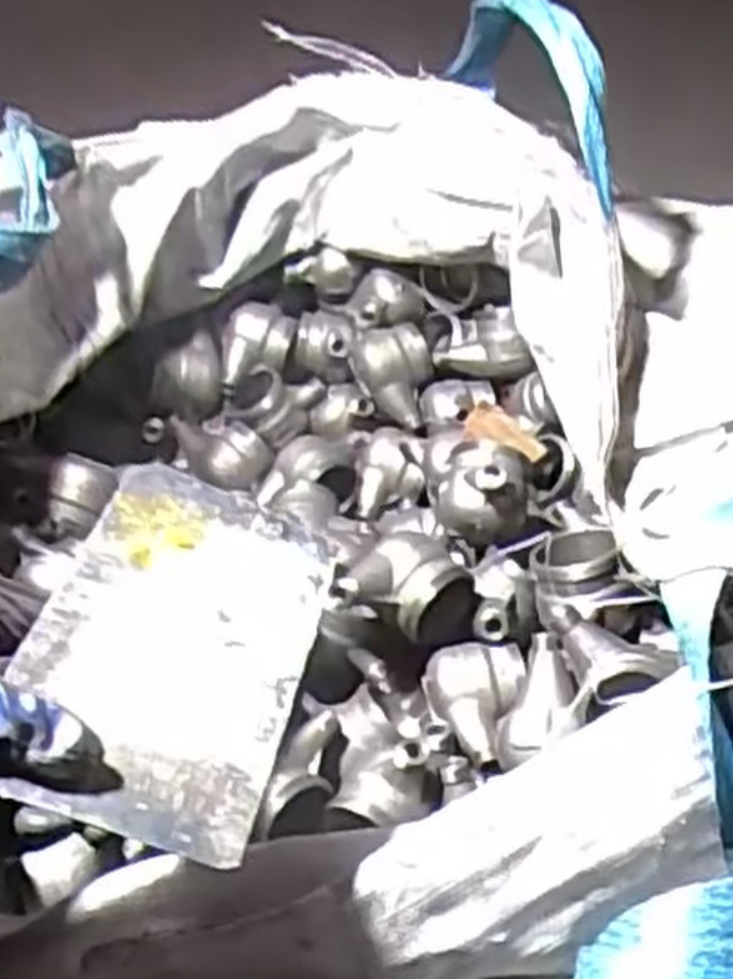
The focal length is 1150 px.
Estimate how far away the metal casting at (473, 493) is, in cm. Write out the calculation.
Opposite edges: (483, 440), (483, 549)
Real span ≈ 9.7 cm
Apparent span = 549 − 440 = 109 px
Depth = focal length × real span ÷ apparent span = 1150 × 9.7 ÷ 109 = 102.3 cm
